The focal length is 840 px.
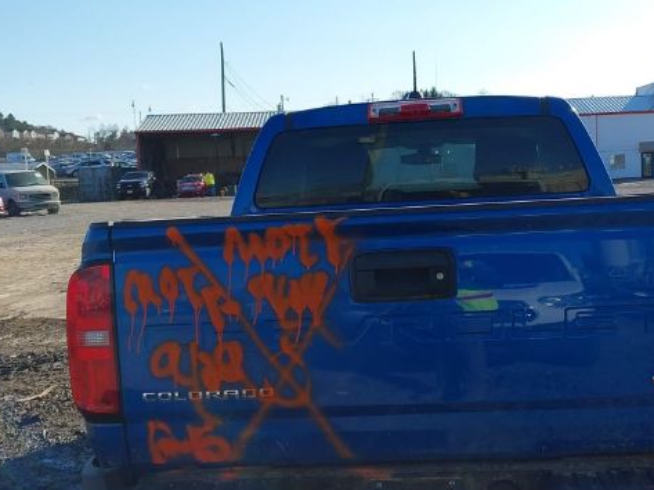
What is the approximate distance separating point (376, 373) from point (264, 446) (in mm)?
463

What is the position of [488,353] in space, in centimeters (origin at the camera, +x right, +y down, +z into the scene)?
(51, 34, 260)

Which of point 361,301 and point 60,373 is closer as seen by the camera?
point 361,301

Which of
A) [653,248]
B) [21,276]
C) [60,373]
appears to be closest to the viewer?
[653,248]

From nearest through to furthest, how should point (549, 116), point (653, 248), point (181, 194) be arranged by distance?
point (653, 248) → point (549, 116) → point (181, 194)

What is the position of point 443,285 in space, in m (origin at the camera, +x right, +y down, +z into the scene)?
(0.37, 0.13, 2.64)

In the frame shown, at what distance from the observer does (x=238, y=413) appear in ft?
9.16

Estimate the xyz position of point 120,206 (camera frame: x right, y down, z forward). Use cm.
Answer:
(-1035, -193, 4310)

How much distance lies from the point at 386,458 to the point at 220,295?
762mm

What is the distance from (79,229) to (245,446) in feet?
80.1

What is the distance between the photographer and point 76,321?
9.31 ft

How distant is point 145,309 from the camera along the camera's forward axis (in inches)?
110

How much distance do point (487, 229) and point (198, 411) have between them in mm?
1124

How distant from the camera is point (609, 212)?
255cm

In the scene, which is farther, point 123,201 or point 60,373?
point 123,201

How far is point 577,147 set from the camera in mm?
4241

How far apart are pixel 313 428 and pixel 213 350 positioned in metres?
0.41

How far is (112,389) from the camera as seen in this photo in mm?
2847

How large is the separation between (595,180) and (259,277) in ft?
7.11

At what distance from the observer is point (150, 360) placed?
281 cm

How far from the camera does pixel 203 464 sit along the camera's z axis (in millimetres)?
2862

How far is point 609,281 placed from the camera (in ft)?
8.35

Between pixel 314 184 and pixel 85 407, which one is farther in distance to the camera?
pixel 314 184
